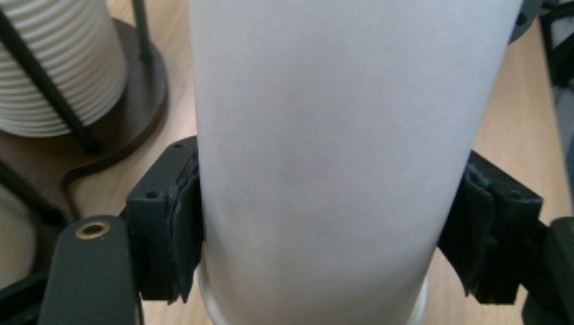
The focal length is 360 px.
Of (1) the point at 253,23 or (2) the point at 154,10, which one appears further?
(2) the point at 154,10

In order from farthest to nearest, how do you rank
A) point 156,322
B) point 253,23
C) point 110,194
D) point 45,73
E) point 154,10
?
point 154,10 > point 110,194 > point 156,322 > point 45,73 > point 253,23

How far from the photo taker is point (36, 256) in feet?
0.497

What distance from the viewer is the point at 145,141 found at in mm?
196

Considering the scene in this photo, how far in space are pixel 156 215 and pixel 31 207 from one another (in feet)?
0.361

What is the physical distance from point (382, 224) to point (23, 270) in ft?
0.502

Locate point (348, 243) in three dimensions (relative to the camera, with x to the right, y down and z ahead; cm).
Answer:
(1.1, 1.4, 6.4)

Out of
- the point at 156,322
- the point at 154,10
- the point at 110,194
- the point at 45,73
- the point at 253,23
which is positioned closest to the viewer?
the point at 253,23

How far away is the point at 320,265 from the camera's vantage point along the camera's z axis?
0.217 feet

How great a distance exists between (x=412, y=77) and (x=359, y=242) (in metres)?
0.030

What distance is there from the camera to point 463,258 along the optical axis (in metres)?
0.078

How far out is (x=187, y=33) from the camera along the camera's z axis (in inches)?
9.35

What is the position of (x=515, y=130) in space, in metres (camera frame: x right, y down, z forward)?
(0.160, -0.022, 0.252)

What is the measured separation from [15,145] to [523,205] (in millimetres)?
207

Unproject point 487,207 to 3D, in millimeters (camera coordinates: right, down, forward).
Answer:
(39, 9, 70)

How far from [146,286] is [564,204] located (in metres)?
0.261

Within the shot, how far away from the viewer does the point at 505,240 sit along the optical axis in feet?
0.223

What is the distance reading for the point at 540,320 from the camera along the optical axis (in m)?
0.062

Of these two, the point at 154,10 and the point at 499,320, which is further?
the point at 154,10

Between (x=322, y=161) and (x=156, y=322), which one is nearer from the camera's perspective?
(x=322, y=161)

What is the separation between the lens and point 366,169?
5.6cm

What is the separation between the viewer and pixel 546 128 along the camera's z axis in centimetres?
25.8

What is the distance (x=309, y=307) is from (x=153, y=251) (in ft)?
0.108
